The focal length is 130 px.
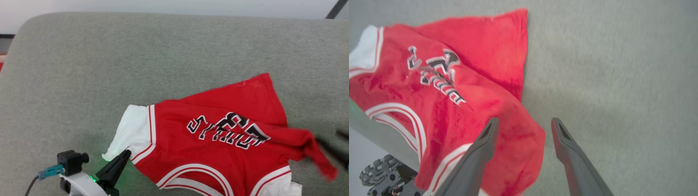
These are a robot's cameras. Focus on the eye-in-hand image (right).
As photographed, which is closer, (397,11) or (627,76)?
(627,76)

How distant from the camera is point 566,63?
0.203 metres

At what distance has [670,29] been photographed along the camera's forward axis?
0.198 m

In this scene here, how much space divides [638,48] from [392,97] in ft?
1.367

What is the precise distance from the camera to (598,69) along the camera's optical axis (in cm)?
19.7

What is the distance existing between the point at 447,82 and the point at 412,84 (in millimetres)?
78

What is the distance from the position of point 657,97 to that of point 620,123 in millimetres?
66

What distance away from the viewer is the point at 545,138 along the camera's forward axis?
19.6 cm

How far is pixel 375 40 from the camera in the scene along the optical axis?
249 millimetres

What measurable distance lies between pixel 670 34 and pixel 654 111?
0.130m

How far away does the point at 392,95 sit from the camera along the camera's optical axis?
234 mm

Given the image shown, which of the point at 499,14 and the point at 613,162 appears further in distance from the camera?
the point at 499,14

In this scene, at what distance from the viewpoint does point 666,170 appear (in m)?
0.171

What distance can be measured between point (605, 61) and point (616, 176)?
16.3 cm

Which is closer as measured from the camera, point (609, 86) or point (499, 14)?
point (609, 86)

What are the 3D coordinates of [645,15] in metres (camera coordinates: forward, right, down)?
(0.204, 0.197, -0.149)

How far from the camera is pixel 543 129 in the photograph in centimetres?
19.6

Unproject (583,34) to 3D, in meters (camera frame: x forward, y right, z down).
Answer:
(0.207, 0.092, -0.115)

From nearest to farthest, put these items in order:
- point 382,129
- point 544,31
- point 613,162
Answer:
point 613,162 < point 544,31 < point 382,129

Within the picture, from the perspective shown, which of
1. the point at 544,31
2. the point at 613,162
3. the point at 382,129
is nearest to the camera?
the point at 613,162

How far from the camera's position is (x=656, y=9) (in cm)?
20.6

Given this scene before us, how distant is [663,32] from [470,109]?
32.0 cm

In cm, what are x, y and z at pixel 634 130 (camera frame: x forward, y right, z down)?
(18.2, 15.3, 3.2)
